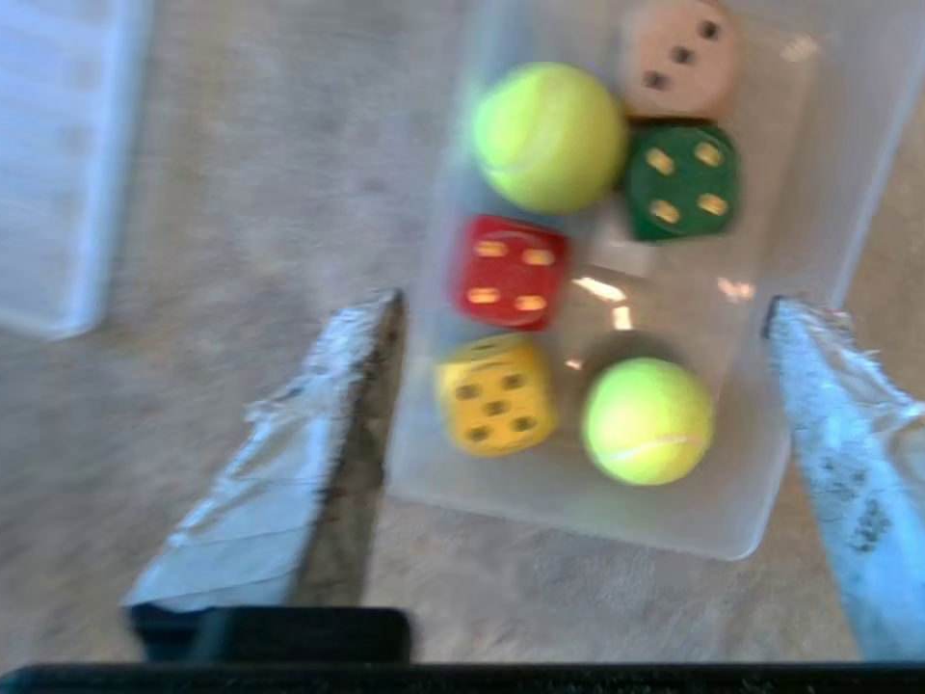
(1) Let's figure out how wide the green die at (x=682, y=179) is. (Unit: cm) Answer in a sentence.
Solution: To fit around the green die at (x=682, y=179), the fingers should spread 5.6 cm.
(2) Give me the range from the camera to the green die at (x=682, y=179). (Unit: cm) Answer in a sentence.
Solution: Relative to the camera, the green die at (x=682, y=179) sits at a depth of 28.4 cm.
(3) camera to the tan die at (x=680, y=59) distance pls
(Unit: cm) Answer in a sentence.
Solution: Judging by eye, the tan die at (x=680, y=59) is 27.6 cm from the camera.
